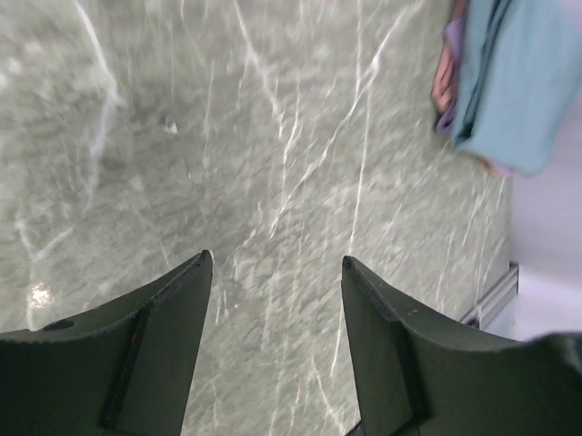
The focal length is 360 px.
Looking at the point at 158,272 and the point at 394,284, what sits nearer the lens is the point at 158,272.
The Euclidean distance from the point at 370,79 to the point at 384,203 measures 5 inches.
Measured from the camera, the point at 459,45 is 17 inches away.
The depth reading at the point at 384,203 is 17 inches.
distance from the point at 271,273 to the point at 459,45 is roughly 14 inches
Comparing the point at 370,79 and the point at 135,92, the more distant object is the point at 370,79.
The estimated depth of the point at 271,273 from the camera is 13 inches.
